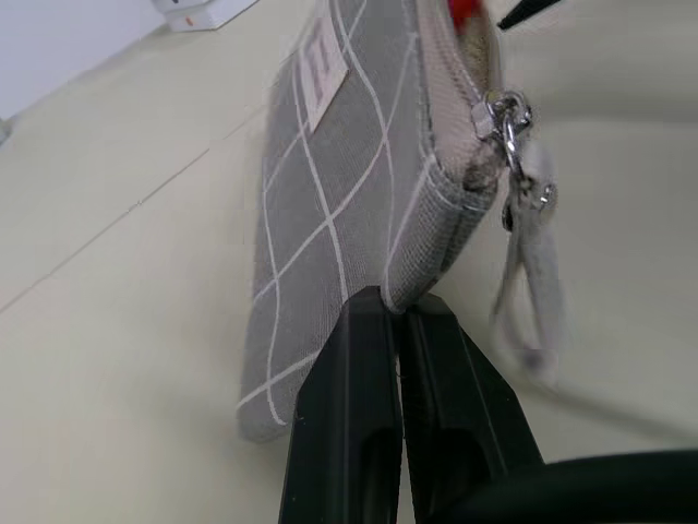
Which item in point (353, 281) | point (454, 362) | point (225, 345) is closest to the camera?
point (454, 362)

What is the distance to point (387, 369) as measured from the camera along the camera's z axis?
0.215 feet

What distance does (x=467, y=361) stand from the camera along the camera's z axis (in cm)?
6.7

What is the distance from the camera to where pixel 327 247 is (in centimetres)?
12.6

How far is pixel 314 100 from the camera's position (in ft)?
0.53

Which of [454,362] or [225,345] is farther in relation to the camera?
[225,345]

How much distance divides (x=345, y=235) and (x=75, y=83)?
562 mm

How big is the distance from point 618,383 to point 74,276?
25.5cm

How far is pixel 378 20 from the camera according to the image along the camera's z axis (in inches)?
4.78

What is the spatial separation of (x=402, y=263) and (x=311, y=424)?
0.098ft

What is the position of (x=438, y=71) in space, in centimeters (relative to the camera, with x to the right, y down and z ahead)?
(1.6, -3.4, 7.6)

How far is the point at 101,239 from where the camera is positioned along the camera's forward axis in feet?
0.83

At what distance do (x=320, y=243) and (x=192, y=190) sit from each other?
15.6 cm

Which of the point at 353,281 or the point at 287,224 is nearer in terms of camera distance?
the point at 353,281

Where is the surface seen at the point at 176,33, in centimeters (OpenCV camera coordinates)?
(-21.5, -28.9, 53.0)

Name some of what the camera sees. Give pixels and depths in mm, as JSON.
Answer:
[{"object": "small white label", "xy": [324, 63], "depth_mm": 159}]

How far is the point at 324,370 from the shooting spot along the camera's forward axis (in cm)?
6.8

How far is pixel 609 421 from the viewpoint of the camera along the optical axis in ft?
0.34
